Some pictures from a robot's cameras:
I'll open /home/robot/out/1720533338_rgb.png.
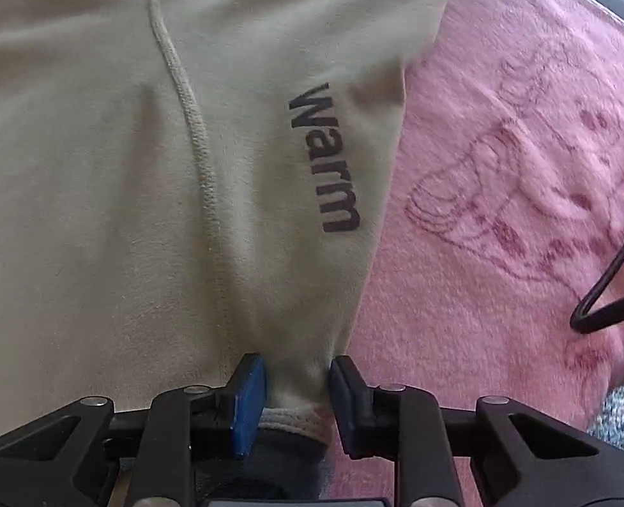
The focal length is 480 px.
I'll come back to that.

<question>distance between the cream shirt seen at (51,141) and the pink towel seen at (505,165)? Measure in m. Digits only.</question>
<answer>0.212</answer>
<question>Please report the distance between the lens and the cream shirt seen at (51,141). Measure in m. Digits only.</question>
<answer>0.204</answer>
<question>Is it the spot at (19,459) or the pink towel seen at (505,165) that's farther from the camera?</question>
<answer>pink towel seen at (505,165)</answer>
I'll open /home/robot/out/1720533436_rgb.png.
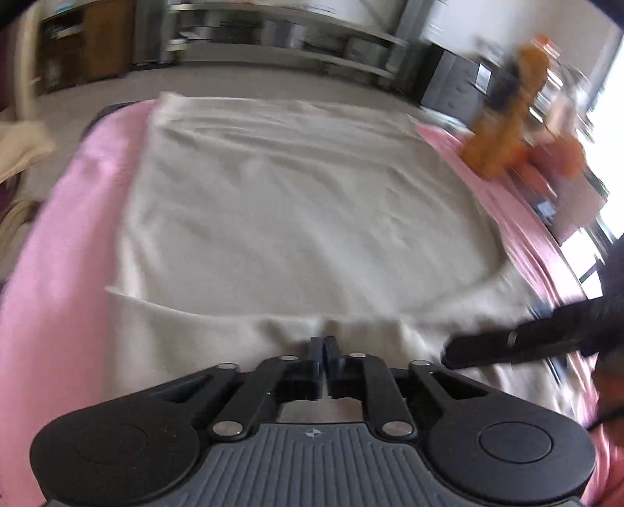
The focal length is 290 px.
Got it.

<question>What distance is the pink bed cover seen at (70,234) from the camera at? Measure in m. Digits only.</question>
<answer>0.174</answer>
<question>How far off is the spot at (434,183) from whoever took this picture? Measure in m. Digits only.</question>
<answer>0.351</answer>
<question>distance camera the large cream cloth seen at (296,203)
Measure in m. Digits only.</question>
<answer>0.252</answer>
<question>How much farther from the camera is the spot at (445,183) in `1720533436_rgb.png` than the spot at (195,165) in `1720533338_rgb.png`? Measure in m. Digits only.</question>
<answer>0.173</answer>
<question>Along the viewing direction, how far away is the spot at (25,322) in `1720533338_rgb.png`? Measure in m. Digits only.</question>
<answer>0.171</answer>
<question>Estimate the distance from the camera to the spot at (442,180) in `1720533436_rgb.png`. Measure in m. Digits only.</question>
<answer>0.363</answer>
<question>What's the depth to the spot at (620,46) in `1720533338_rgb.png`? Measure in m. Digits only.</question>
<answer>0.224</answer>
